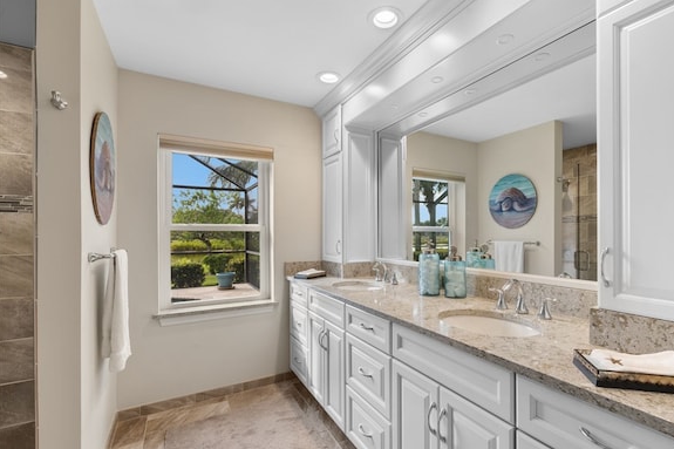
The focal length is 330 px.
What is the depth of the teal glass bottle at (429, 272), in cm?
189.5
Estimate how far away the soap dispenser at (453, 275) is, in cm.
180.6
